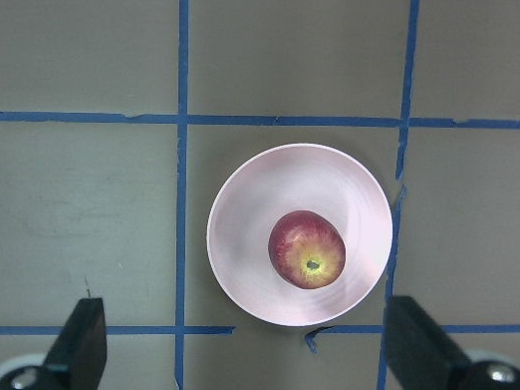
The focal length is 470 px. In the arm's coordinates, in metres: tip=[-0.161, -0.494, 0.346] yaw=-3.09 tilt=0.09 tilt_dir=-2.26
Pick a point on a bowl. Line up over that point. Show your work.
Bowl: at (316, 178)
Going straight down, the gripper lands at: (209, 187)
Error right in the picture ≈ 0.115 m
Error up in the picture ≈ 0.007 m
Picture right, in the arm's axes = (cos(yaw), sin(yaw)) = (cos(-3.09), sin(-3.09)) = (-0.999, -0.052)
Picture up, in the arm's axes = (-sin(yaw), cos(yaw)) = (0.052, -0.999)
Move = error right * picture right + error up * picture up = 0.115 * (-0.999, -0.052) + 0.007 * (0.052, -0.999) = (-0.115, -0.013) m
New position = tip + move = (-0.161, -0.494) + (-0.115, -0.013) = (-0.276, -0.507) m
Distance to move = sqrt((-0.115)^2 + (-0.013)^2) = 0.116 m
Lined up already (within 0.02 m)? 0.116 >= 0.02, so no
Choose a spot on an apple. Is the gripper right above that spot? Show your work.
Apple: at (307, 251)
Going straight down, the gripper lands at: (209, 187)
Error right in the picture ≈ 0.088 m
Error up in the picture ≈ -0.055 m
Picture right, in the arm's axes = (cos(yaw), sin(yaw)) = (cos(-3.09), sin(-3.09)) = (-0.999, -0.052)
Picture up, in the arm's axes = (-sin(yaw), cos(yaw)) = (0.052, -0.999)
Move = error right * picture right + error up * picture up = 0.088 * (-0.999, -0.052) + (-0.055) * (0.052, -0.999) = (-0.091, 0.050) m
New position = tip + move = (-0.161, -0.494) + (-0.091, 0.050) = (-0.252, -0.444) m
Distance to move = sqrt((-0.091)^2 + 0.050^2) = 0.104 m
Lined up (within 0.02 m)? 0.104 >= 0.02, so no
